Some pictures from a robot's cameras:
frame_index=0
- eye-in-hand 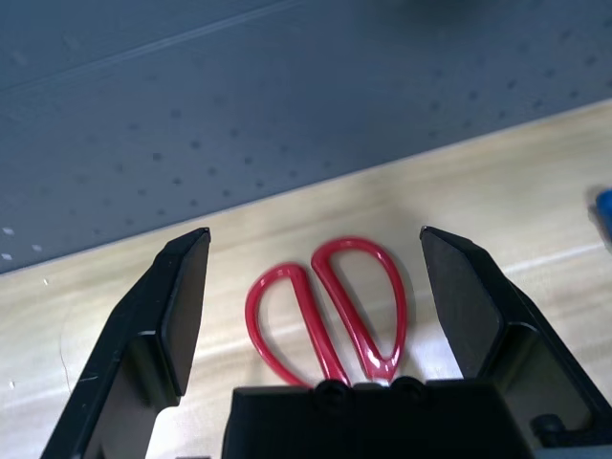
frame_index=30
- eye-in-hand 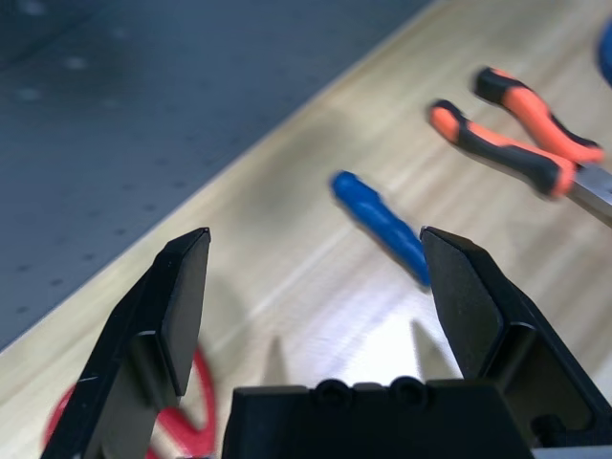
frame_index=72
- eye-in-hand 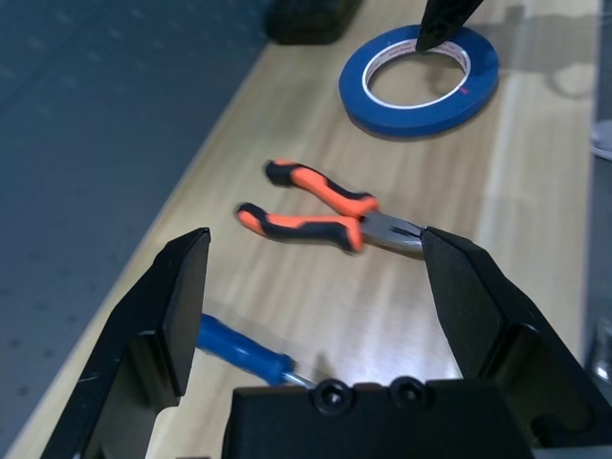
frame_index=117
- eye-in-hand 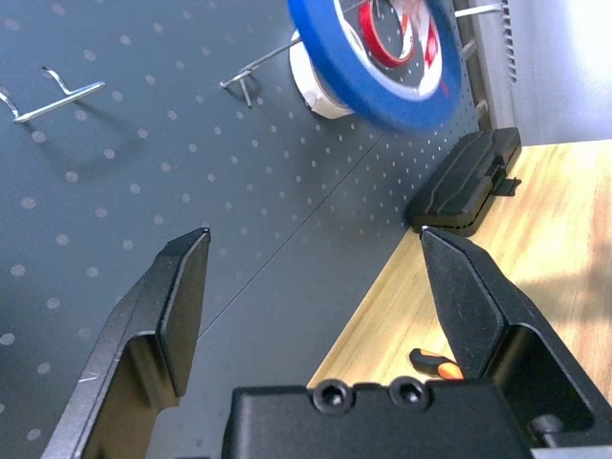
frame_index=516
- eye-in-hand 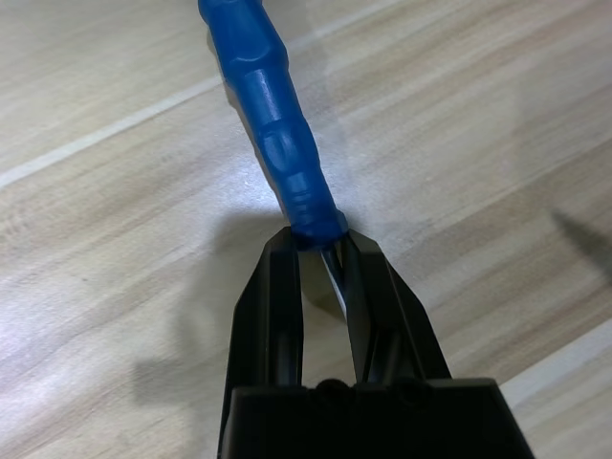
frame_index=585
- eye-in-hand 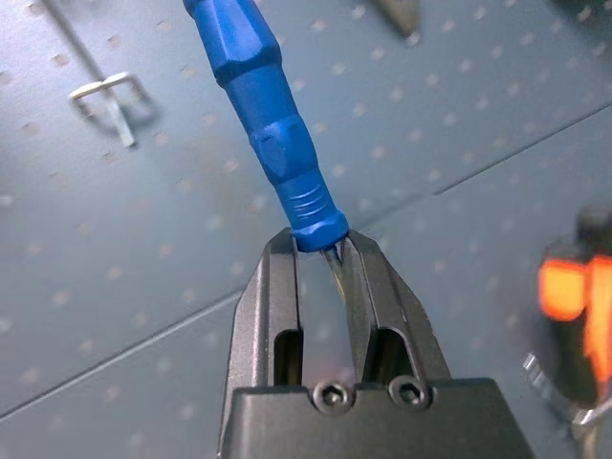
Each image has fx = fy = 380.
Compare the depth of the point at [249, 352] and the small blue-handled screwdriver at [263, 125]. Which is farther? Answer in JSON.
{"value": "small blue-handled screwdriver at [263, 125]"}
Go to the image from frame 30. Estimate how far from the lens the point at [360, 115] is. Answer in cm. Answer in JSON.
{"value_cm": 28.0}
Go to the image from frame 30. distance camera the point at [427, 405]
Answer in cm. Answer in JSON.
{"value_cm": 6.0}
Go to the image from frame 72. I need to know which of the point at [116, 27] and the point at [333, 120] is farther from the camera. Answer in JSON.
{"value": "point at [333, 120]"}
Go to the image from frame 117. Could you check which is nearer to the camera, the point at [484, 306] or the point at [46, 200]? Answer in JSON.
{"value": "point at [484, 306]"}
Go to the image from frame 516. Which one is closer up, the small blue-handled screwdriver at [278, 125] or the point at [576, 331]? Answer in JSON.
{"value": "small blue-handled screwdriver at [278, 125]"}
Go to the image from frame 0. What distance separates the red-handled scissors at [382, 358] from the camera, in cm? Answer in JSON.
{"value_cm": 20.4}
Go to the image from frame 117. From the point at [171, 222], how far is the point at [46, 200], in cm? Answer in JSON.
{"value_cm": 7.0}
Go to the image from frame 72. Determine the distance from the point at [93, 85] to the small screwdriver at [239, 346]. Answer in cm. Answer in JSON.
{"value_cm": 20.0}
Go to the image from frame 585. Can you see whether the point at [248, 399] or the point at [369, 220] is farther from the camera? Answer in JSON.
{"value": "point at [369, 220]"}
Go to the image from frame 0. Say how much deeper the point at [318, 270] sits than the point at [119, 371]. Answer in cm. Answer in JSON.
{"value_cm": 16.4}
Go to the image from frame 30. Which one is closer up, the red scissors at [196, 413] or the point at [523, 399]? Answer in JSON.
{"value": "point at [523, 399]"}
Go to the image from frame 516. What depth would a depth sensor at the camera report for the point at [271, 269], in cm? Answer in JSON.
{"value_cm": 10.5}
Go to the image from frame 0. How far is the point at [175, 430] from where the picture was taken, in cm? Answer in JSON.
{"value_cm": 21.6}
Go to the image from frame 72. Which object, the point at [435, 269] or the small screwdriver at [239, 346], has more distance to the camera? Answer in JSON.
{"value": "small screwdriver at [239, 346]"}
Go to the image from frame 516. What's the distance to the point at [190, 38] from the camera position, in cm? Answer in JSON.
{"value_cm": 14.5}
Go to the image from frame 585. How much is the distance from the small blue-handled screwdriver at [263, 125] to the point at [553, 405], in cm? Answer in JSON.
{"value_cm": 22.0}
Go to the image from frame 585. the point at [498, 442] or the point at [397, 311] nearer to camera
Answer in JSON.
{"value": "point at [498, 442]"}
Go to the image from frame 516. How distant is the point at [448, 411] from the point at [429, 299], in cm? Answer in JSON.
{"value_cm": 9.5}
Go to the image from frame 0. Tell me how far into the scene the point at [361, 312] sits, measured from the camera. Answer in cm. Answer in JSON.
{"value_cm": 22.5}
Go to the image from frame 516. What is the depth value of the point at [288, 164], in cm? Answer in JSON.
{"value_cm": 12.7}
